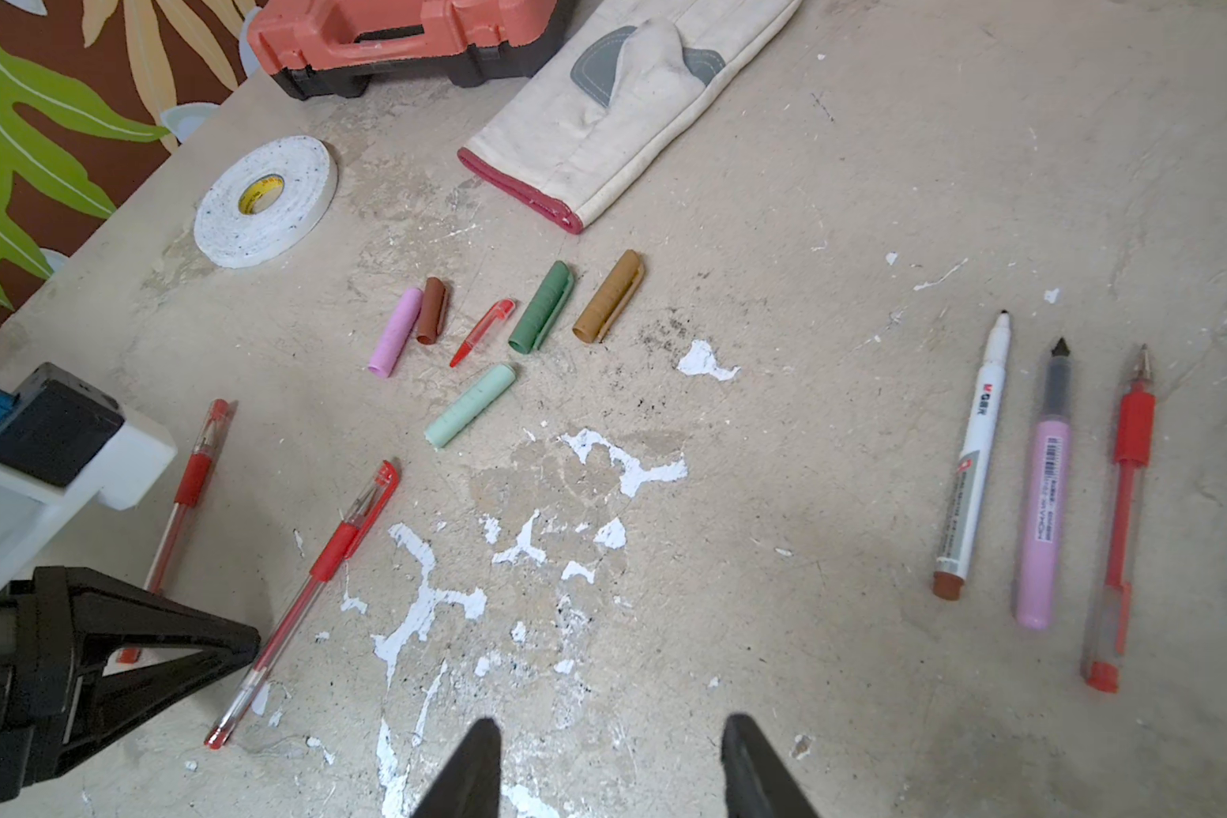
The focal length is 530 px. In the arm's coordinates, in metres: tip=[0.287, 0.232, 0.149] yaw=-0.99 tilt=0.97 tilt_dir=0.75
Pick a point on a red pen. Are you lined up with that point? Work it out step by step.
Red pen: pixel (1137, 409)
Spot straight below the gripper: (685, 750)
Error right in the image ≈ 0.189 m
Error up in the image ≈ 0.114 m
Image right, in the arm's axes = (cos(yaw), sin(yaw)) = (cos(-0.99), sin(-0.99)) = (0.549, -0.836)
Image up, in the arm's axes = (-sin(yaw), cos(yaw)) = (0.836, 0.549)
Move = error right * image right + error up * image up = 0.189 * (0.549, -0.836) + 0.114 * (0.836, 0.549) = (0.199, -0.095) m
Target = tip + move = (0.287, 0.232) + (0.199, -0.095) = (0.486, 0.137) m
Distance to move = sqrt(0.199^2 + (-0.095)^2) = 0.221 m
Lined up (within 0.02 m)? 0.221 >= 0.02, so no
